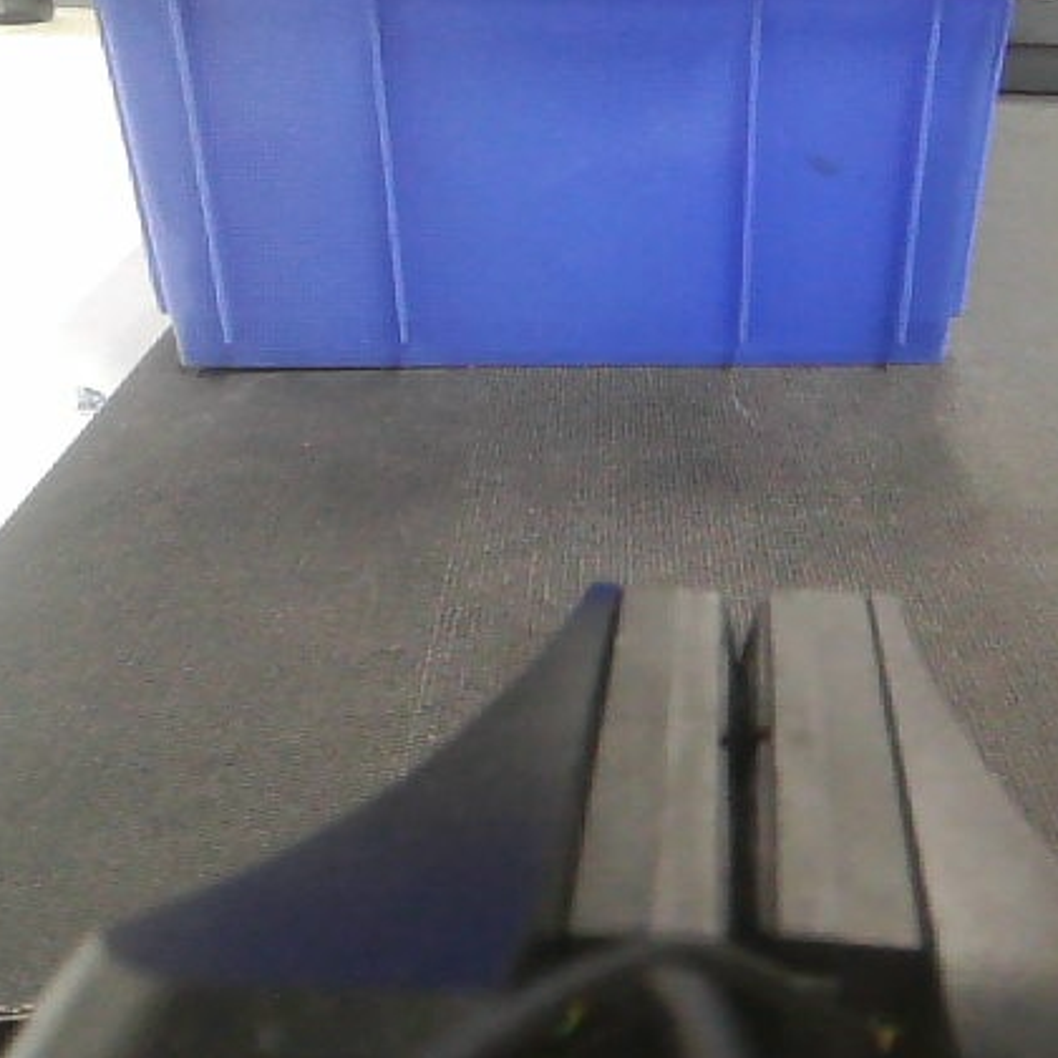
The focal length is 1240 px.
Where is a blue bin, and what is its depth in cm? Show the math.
Position in the image: (459, 112)
Endpoints: (122, 113), (991, 113)
Size in pixels = 991 − 122 = 869 px
Real size ≈ 31.3 cm
Distance from the camera = focal length × real size / size in pixels = 1240 × 31.3 / 869 = 44.7 cm
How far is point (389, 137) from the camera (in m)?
0.447
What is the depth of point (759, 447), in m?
0.452
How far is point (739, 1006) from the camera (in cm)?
6.5
